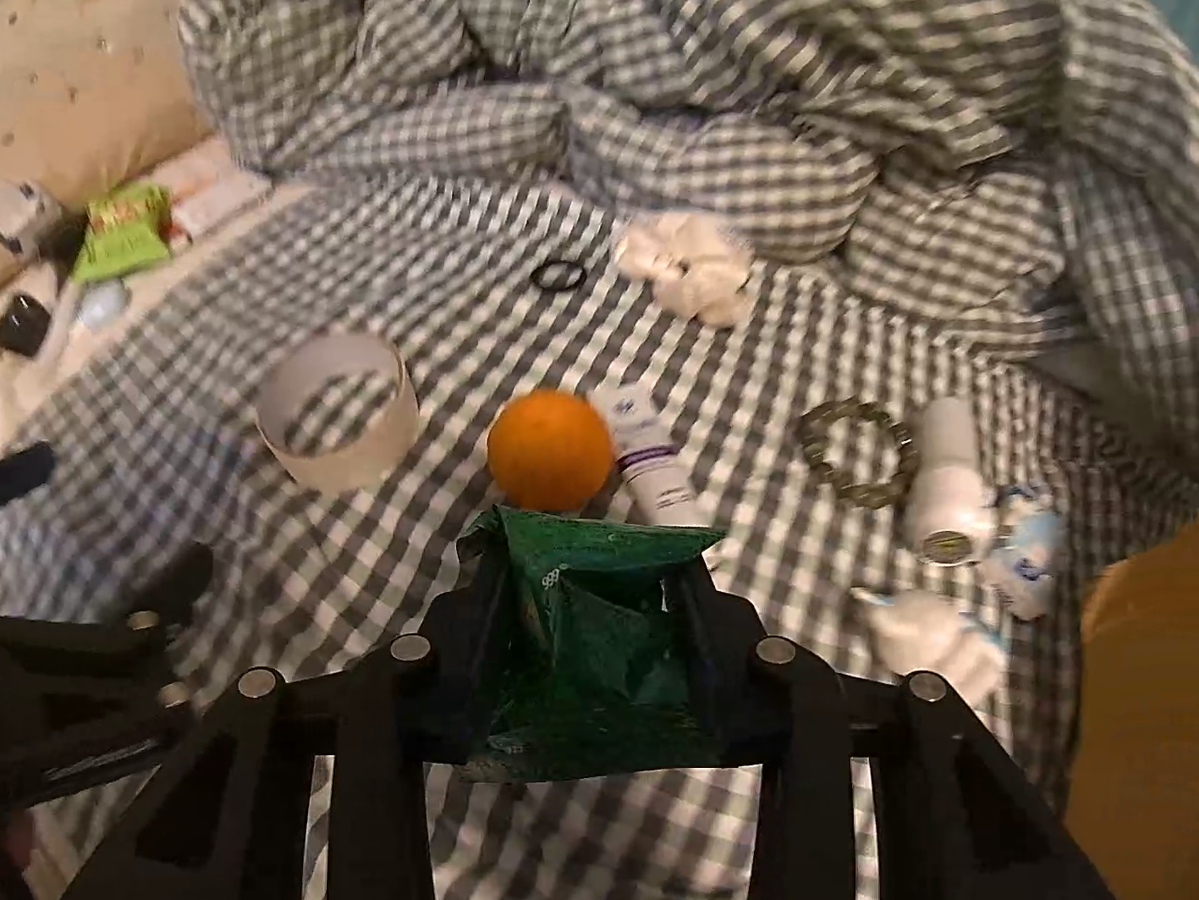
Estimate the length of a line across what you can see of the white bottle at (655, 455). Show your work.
Real size ≈ 2.9 cm
Edges: (620, 470), (675, 447)
Apparent size = √((675 − 620)² + (470 − 447)²) = 60 px
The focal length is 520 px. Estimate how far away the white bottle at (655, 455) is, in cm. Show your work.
Depth = focal length × real size / apparent size = 520 × 2.9 / 60 = 25.1 cm
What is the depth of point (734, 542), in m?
0.229
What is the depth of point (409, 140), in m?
0.391
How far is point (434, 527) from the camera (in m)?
0.221
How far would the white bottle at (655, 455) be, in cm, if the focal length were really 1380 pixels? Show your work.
Depth = focal length × real size / apparent size = 1380 × 2.9 / 60 = 66.7 cm
